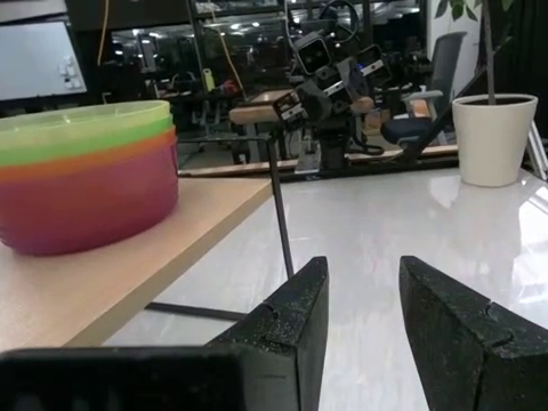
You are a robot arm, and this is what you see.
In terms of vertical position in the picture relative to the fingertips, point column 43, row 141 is further up.
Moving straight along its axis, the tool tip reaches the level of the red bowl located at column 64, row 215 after 8 centimetres.
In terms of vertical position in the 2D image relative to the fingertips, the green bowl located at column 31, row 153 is further up.
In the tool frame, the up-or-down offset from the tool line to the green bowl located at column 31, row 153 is 2 centimetres up.
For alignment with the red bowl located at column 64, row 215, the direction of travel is left.
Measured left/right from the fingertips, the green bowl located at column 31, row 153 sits 16 centimetres to the left.
